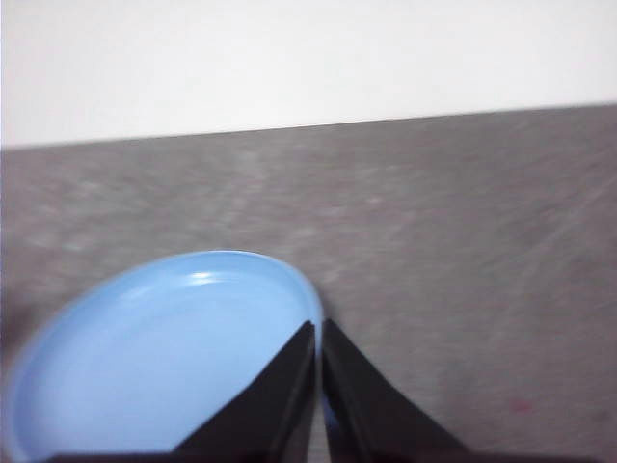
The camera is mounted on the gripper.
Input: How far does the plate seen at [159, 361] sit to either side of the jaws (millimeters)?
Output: 110 left
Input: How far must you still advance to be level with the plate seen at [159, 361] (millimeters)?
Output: 148
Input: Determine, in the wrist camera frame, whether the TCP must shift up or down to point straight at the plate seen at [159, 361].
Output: down
